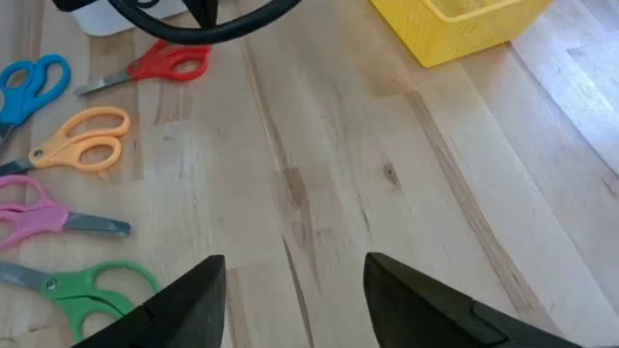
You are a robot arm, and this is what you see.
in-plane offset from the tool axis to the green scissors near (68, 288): left: 13.4 cm and down: 7.4 cm
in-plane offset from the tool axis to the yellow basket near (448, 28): right: 11.6 cm and up: 8.0 cm
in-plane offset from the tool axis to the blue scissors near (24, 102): left: 20.8 cm and up: 2.9 cm
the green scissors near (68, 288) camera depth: 23.7 cm
